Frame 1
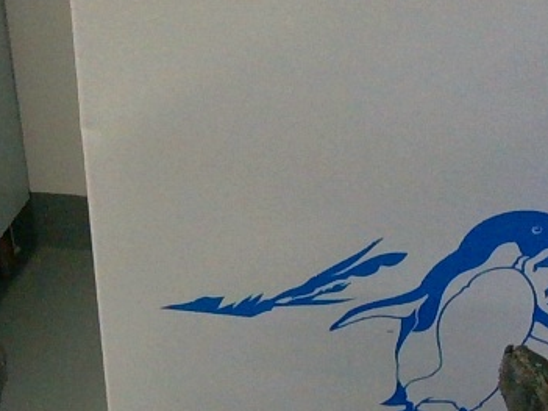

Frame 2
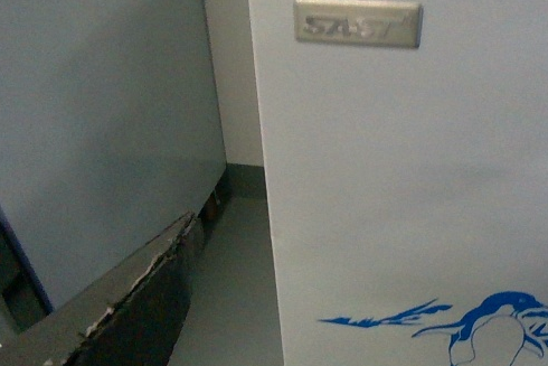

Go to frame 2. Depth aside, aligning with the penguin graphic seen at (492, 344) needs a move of 0.123 m to the right and 0.271 m down.
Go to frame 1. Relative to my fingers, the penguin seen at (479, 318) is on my right.
